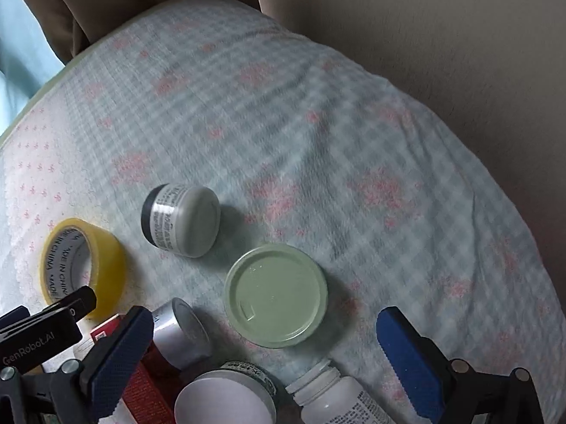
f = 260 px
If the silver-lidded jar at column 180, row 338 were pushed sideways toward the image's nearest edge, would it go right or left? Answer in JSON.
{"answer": "left"}
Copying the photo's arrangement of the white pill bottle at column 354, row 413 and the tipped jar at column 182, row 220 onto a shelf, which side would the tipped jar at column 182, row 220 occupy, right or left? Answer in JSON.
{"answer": "left"}
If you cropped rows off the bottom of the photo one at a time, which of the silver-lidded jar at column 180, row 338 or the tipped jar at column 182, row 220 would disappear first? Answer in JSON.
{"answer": "the silver-lidded jar"}
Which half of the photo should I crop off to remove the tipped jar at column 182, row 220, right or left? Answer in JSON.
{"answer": "left"}
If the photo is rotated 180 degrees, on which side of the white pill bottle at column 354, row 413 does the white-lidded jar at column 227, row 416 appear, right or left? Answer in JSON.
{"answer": "right"}
